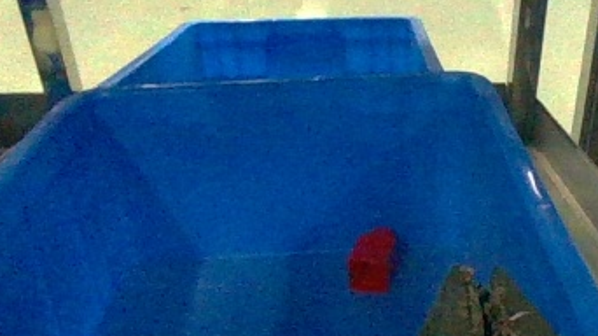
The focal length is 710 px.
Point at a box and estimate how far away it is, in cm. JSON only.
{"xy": [280, 49], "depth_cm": 100.3}
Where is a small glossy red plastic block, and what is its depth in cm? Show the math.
Location: (373, 265)
Endpoints: (350, 259), (396, 259)
Apparent size = 396 - 350 = 46 px
True size ≈ 3.9 cm
Distance from the camera = focal length * true size / apparent size = 710 * 3.9 / 46 = 60.2 cm
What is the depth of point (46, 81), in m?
0.975
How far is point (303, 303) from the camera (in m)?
0.573
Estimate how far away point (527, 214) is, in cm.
38.2
